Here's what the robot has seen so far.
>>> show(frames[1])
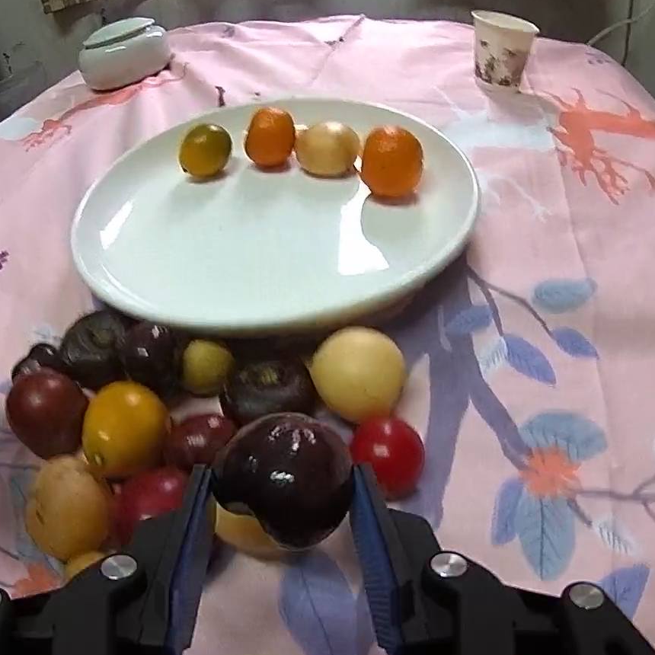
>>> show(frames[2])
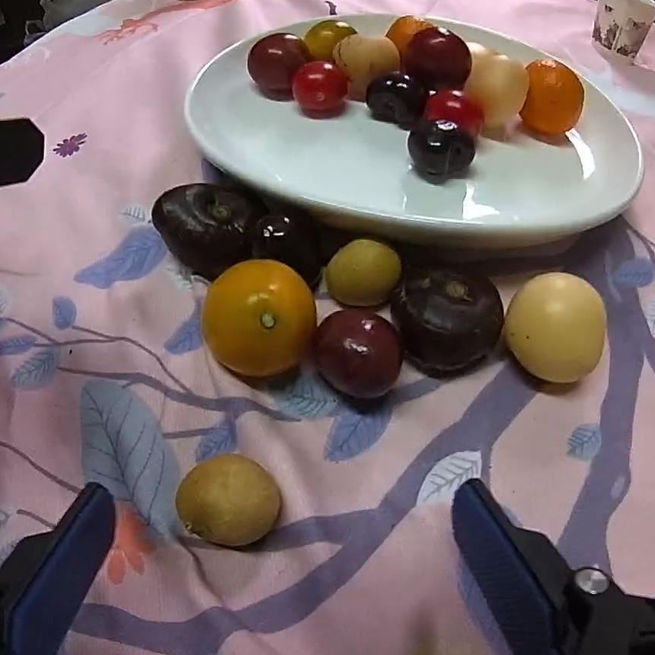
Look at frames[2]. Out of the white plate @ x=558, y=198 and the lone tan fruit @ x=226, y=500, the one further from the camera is the white plate.
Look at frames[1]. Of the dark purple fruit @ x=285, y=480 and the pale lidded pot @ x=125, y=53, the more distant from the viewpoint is the pale lidded pot.
